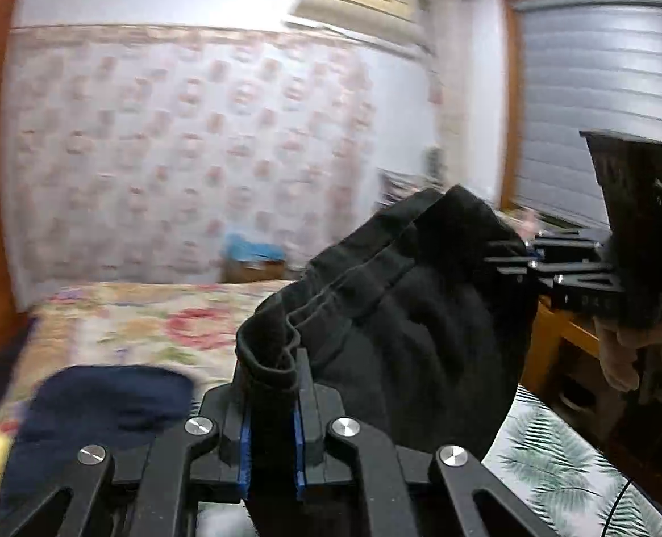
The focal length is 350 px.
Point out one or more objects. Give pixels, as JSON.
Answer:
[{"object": "palm-leaf sheet", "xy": [561, 466]}]

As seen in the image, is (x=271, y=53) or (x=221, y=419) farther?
(x=271, y=53)

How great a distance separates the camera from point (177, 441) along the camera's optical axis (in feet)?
0.214

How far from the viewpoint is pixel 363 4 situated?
5.533 ft

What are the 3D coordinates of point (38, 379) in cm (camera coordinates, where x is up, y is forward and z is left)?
(-26.2, 57.3, 66.4)

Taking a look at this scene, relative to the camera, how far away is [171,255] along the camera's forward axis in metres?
1.838

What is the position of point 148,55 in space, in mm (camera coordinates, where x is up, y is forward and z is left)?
(1148, 1423, 909)

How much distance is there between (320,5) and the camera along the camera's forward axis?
5.230ft

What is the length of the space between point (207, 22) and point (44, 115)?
1025mm

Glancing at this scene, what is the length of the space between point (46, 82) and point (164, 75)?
67.4 cm

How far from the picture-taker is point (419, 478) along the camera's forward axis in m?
0.065

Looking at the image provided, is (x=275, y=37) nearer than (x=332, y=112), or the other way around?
(x=275, y=37)

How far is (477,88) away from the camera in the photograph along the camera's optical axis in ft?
6.363

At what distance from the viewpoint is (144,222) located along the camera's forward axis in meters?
1.713

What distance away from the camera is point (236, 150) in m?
1.828

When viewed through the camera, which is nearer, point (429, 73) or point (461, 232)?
point (461, 232)

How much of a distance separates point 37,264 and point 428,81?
2.834 meters

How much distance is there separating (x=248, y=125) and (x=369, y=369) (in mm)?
1912
